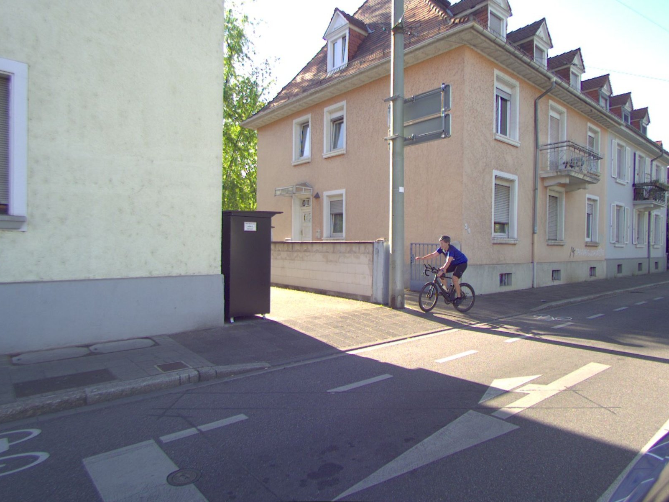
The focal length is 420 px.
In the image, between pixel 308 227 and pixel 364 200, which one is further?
pixel 308 227

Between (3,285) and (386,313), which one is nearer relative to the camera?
(3,285)

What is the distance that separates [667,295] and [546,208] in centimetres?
461

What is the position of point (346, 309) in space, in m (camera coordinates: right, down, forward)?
(0.25, 1.21, 8.91)

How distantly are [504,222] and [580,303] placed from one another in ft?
13.2

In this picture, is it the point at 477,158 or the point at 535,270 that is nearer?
the point at 477,158

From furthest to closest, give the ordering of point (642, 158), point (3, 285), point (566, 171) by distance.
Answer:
point (642, 158) → point (566, 171) → point (3, 285)

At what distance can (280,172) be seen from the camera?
760 inches

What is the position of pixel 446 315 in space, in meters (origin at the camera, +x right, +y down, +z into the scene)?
(2.44, 1.35, 9.10)

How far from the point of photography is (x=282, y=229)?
63.2 feet

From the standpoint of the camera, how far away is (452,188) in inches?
491

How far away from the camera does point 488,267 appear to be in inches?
514

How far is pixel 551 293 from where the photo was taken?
1300 cm

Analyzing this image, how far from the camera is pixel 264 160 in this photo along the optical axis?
20.4 meters

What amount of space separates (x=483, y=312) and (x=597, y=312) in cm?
275

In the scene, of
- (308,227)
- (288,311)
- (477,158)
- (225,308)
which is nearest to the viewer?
(225,308)

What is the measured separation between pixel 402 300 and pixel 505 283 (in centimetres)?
579

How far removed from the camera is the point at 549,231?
16.0 metres

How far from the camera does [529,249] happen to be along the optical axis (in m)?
15.0

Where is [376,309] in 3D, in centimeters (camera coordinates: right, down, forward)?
(93, 124, 919)

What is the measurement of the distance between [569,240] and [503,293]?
669 centimetres

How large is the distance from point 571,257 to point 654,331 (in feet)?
34.5

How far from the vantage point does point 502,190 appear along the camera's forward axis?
14028 millimetres
